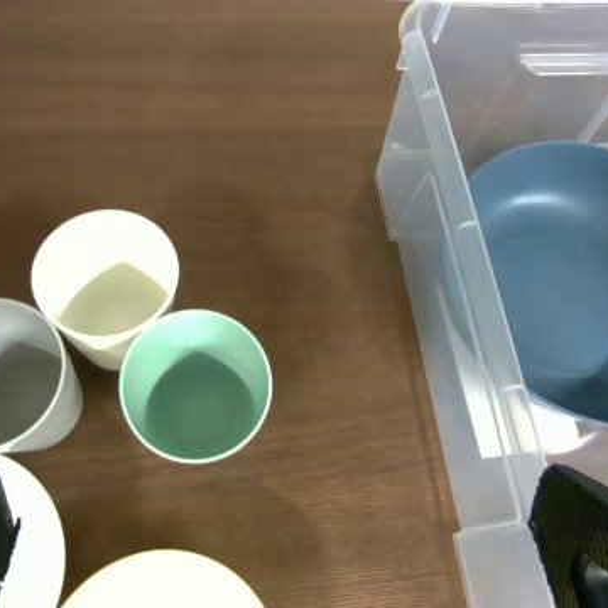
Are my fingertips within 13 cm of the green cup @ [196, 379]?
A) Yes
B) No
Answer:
B
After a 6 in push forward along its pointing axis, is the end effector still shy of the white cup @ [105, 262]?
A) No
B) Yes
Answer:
B
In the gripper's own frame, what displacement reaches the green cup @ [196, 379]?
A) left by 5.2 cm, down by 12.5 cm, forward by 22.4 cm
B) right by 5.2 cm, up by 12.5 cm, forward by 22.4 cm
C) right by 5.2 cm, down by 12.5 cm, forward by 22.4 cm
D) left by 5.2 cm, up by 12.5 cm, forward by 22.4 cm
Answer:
A
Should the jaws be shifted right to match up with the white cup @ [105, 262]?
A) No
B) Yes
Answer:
A
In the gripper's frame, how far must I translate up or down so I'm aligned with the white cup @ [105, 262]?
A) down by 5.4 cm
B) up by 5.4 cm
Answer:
A
